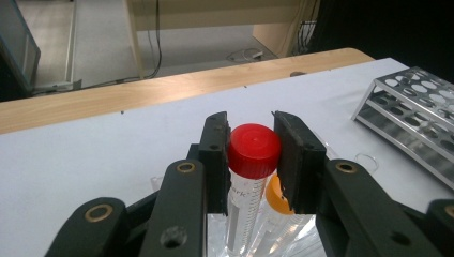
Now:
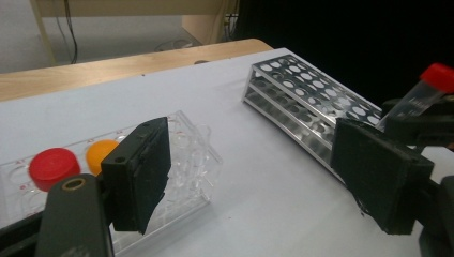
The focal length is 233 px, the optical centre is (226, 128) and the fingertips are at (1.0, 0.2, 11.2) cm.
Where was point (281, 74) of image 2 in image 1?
[412, 90]
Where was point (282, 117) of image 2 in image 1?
[410, 141]
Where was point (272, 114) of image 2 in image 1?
[396, 136]
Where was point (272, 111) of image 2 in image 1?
[396, 134]
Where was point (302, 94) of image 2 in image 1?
[445, 116]
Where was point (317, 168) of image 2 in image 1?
out of view
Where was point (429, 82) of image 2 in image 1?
out of view
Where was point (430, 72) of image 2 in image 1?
out of view
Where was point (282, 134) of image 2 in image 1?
[407, 161]
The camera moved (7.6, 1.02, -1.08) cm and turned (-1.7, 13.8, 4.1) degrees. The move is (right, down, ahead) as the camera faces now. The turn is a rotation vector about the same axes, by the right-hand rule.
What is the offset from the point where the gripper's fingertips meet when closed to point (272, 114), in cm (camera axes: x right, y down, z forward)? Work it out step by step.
Same point in image 1: (396, 136)
Lens distortion: small
Without the rotation = (396, 136) rotated by (1.7, -13.8, -4.1) degrees = (322, 120)
Shift in x = 322 - 272 = 50 px
Pixels from centre = 322 - 226 = 96 px
Depth = (focal length * move right - pixels from centre * move ahead) / shift = (233 * 7.6 - 96 * (-1.08)) / 50 = (1770.8 - (-103.68)) / 50 = 1874.48 / 50 = 37.5 cm
Right of the camera: about 7.3 cm
Down from the camera: about -2.4 cm
Offset = (right, down, depth) - fingertips = (7.3, -2.4, 37.5) - (1.0, 0.2, 11.2) = (6.3, -2.6, 26.3) cm
Between the fingers? no
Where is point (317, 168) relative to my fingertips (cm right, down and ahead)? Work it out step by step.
Same point in image 1: out of view, so can't triangulate
Depth: about 33.1 cm
Right of the camera = (x - centre x) * depth / focal length = (317 - 226) * 33.1 / 233 = 12.9 cm
Down from the camera = (y - centre y) * depth / focal length = (168 - 128) * 33.1 / 233 = 5.7 cm
Offset = (right, down, depth) - fingertips = (12.9, 5.7, 33.1) - (1.0, 0.2, 11.2) = (11.9, 5.5, 21.9) cm
Between the fingers? no
